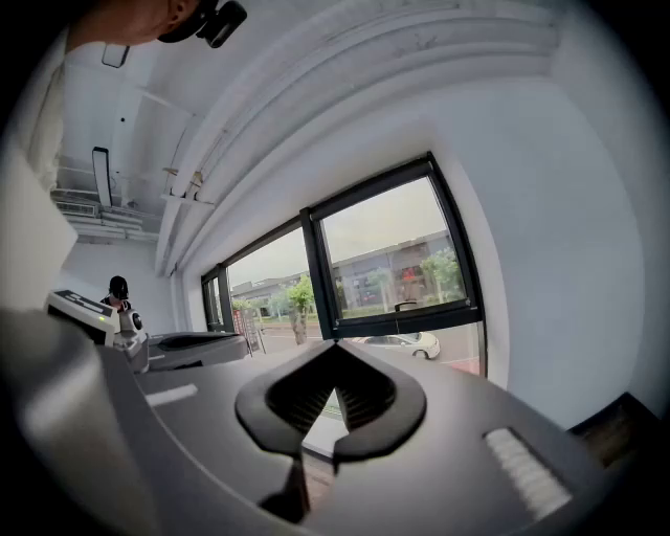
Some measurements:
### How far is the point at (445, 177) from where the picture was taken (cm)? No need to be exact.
It's roughly 67 cm from the lens.

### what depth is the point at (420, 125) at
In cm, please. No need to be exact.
Approximately 54 cm.

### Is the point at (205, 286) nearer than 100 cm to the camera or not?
nope

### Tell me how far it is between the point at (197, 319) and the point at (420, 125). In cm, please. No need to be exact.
The distance is about 351 cm.

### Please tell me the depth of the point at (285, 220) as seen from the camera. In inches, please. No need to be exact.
49 in, roughly.

